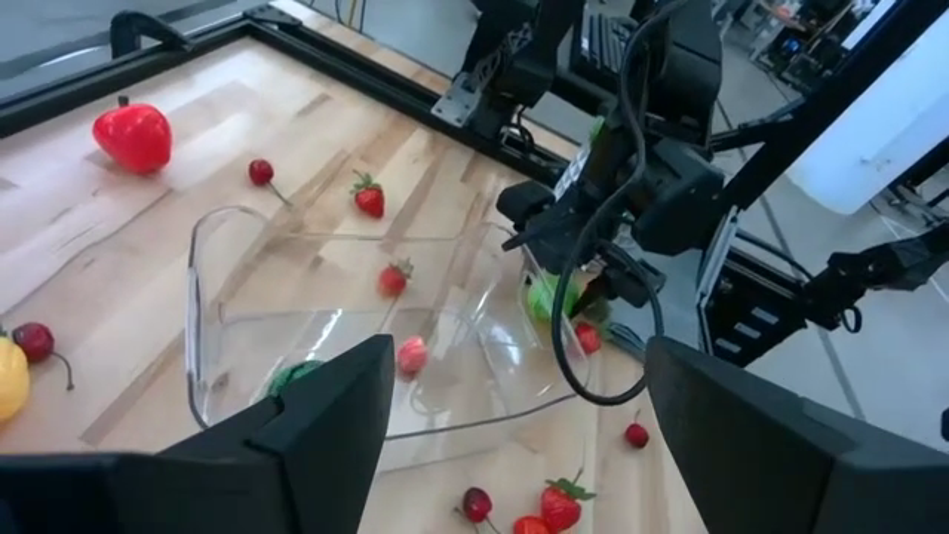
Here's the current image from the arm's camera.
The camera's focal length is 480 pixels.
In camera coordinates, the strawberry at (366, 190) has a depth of 20.2 inches.
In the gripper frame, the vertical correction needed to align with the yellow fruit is 3.5 inches down.
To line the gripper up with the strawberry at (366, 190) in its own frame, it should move 5.2 inches to the left and 1.5 inches down.
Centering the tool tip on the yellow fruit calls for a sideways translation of 10.7 inches to the left.
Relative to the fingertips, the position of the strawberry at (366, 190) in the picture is higher.
